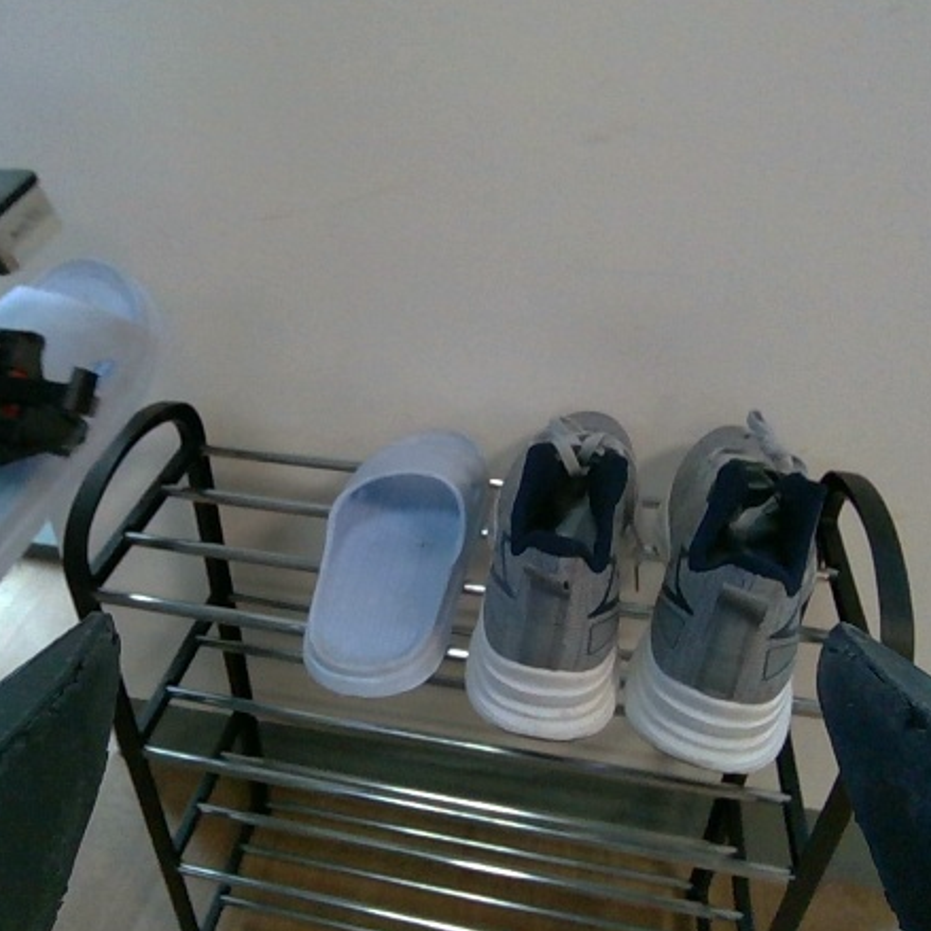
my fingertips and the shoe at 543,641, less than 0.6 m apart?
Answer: yes
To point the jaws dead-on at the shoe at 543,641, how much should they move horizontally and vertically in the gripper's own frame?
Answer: 0.067 m right and 0.240 m down
